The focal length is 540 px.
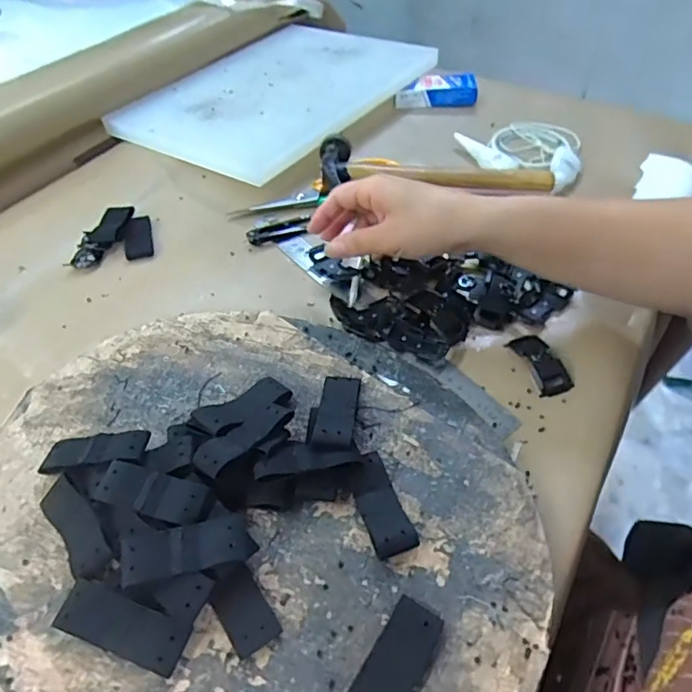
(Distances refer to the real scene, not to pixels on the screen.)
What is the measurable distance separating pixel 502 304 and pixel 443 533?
20.7 centimetres

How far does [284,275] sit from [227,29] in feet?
1.76

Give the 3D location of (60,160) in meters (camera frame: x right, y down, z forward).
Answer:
(-0.363, -0.236, 0.689)

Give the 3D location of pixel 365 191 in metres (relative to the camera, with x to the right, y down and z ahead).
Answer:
(0.015, -0.120, 0.421)

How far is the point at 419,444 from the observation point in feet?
1.18

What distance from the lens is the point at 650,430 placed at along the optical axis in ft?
3.87

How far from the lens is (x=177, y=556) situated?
287 mm

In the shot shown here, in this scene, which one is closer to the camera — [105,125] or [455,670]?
[455,670]

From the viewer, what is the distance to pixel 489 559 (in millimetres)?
307

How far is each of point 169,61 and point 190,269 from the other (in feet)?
1.60

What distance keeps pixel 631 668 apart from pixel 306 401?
24.9cm

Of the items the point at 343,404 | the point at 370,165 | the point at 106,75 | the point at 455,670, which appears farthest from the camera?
the point at 106,75

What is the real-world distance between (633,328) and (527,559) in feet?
0.75

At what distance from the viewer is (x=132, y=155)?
0.64m

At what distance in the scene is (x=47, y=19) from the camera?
0.88 metres

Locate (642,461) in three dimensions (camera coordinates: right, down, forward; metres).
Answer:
(0.605, 0.235, 1.107)

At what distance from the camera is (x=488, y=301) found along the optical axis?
448mm

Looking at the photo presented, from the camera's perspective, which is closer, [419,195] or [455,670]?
[455,670]

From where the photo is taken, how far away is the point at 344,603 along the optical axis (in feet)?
0.96

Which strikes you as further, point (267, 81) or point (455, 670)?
point (267, 81)

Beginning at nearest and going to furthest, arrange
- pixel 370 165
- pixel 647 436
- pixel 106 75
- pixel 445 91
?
pixel 370 165, pixel 445 91, pixel 106 75, pixel 647 436

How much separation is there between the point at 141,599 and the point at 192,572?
3.2 centimetres

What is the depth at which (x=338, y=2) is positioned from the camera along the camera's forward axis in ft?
6.54
